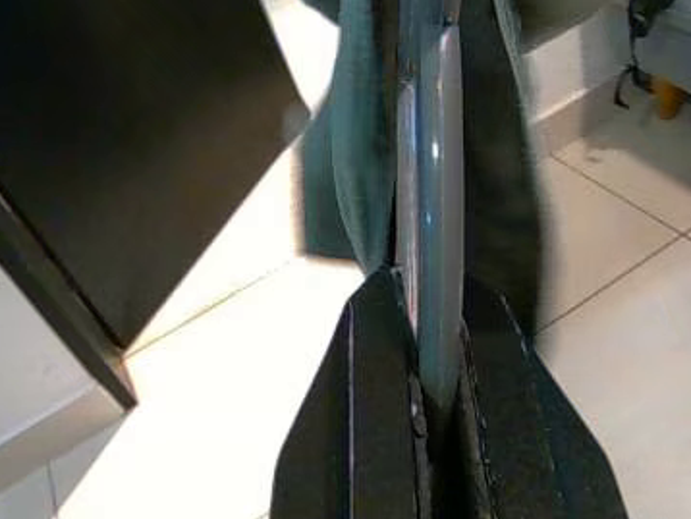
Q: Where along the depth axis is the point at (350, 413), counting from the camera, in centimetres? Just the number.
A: 7.3
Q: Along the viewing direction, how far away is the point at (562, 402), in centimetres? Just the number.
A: 8.1
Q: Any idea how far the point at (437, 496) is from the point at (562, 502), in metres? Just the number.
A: 0.011
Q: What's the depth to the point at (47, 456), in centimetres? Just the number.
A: 127.2
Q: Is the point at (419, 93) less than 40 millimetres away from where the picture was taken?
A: no
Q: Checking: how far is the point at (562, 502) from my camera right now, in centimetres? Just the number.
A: 6.9
